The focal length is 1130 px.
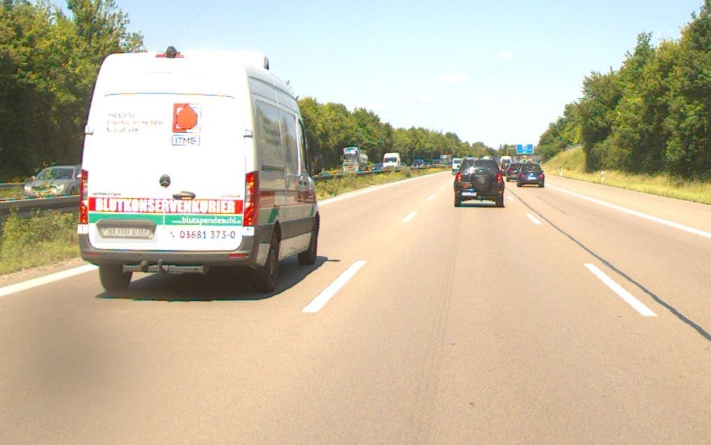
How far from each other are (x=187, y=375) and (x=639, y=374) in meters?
3.26

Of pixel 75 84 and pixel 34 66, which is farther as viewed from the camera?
pixel 75 84

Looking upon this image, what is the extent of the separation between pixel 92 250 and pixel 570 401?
5338mm

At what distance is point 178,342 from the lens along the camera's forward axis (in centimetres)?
991

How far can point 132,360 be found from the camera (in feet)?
29.7

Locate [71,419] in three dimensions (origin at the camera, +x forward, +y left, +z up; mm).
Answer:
(6962, 1654, -1095)

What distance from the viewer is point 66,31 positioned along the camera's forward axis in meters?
76.4

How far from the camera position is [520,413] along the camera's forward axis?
699cm

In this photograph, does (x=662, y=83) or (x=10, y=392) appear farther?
(x=662, y=83)

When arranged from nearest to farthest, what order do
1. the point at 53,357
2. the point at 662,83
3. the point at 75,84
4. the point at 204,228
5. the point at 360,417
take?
the point at 360,417, the point at 53,357, the point at 204,228, the point at 662,83, the point at 75,84

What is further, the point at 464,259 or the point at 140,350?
the point at 464,259

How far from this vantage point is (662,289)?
1394cm

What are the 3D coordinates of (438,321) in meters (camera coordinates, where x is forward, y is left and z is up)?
(10.90, -0.79, -0.91)

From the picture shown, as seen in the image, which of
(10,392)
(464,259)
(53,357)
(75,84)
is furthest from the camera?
(75,84)

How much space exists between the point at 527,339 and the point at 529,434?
11.6 ft

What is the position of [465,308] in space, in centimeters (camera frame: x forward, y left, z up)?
(1206, -117, -87)

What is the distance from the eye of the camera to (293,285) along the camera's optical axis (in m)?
14.3

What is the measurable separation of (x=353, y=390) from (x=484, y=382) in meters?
0.93

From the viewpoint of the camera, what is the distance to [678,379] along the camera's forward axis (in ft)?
26.4

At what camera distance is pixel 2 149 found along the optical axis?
74.3 m

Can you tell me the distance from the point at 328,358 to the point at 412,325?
70.5 inches

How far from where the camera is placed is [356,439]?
6465 mm

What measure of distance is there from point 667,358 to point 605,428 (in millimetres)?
2572
